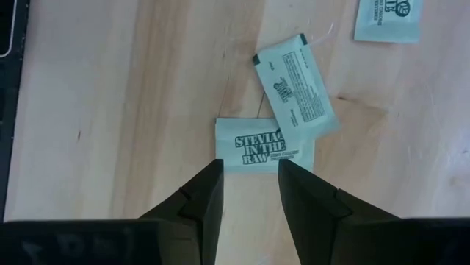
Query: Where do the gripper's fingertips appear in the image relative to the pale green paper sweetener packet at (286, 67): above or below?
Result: Below
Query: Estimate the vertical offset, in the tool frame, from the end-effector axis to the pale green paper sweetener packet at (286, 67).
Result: 42 mm up
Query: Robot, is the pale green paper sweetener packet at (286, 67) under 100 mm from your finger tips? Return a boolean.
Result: True
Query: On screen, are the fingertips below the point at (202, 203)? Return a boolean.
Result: False
